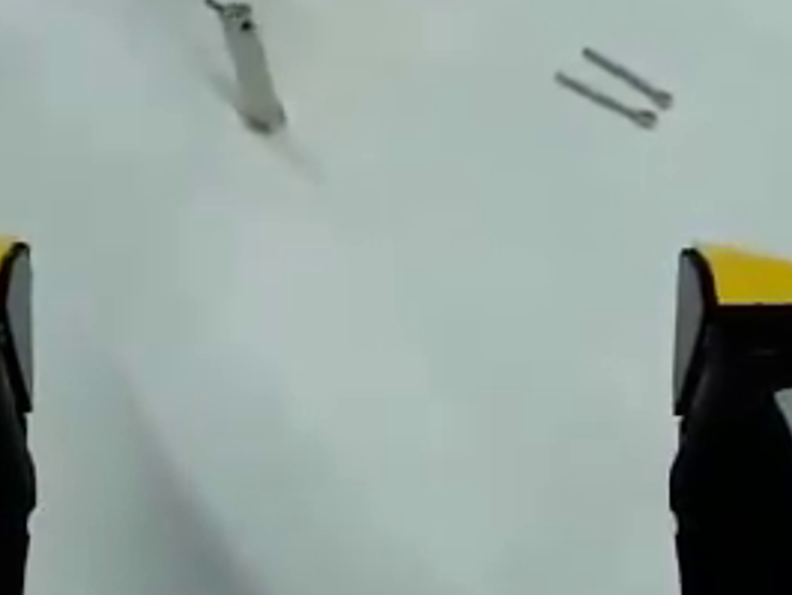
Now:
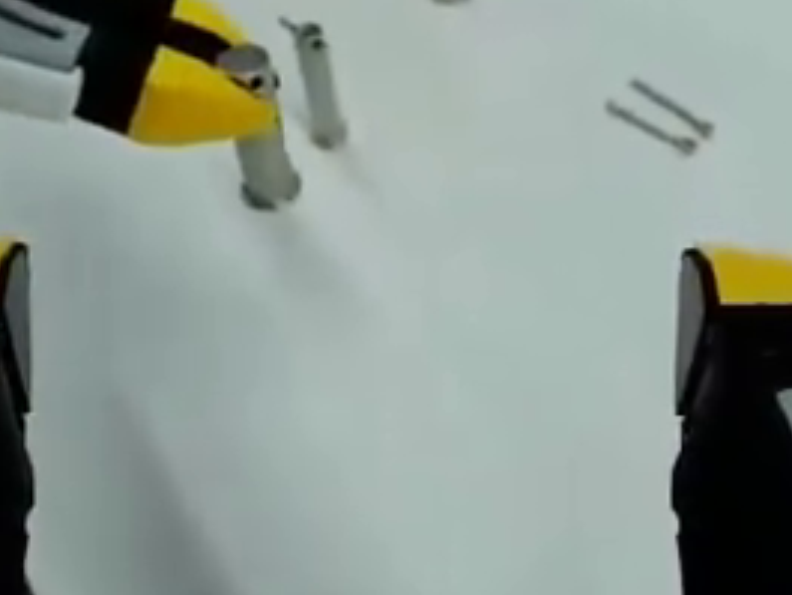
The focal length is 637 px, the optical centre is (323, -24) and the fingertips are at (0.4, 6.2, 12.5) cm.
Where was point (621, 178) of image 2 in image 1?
[575, 154]
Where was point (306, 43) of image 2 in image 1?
[234, 24]
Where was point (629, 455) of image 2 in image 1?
[604, 446]
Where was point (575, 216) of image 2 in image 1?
[528, 197]
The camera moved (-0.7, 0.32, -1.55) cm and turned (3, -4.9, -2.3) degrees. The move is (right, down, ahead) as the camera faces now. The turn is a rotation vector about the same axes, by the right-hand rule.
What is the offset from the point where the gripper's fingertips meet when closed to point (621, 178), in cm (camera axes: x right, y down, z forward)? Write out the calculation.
Same point in image 1: (575, 154)
Lens distortion: too large to triangulate
Depth: about 24.4 cm
Right of the camera: about 12.8 cm
Down from the camera: about 8.8 cm
From the fingertips = (right, down, depth) - fingertips = (12.8, 8.8, 24.4) - (0.4, 6.2, 12.5) = (12.4, 2.6, 11.9) cm
Is that point where the fingertips would close? no
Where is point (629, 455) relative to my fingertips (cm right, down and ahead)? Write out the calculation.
Same point in image 1: (604, 446)
Lens distortion: significant, but it mostly cancels in the depth
Corrected for the turn = (604, 446) rotated by (-3, 4.9, 2.3) degrees = (664, 535)
Parallax in y = 535 - 455 = 80 px
Pixels from centre = 535 - (-24) = 559 px
Depth = (focal length * move down - pixels from centre * move ahead) / parallax = (637 * 0.32 - 559 * (-1.55)) / 80 = (203.84 - (-866.45)) / 80 = 1070.29 / 80 = 13.4 cm
Right of the camera: about 9.2 cm
Down from the camera: about 14.5 cm
From the fingertips = (right, down, depth) - fingertips = (9.2, 14.5, 13.4) - (0.4, 6.2, 12.5) = (8.8, 8.3, 0.9) cm
Is that point where the fingertips would close? no
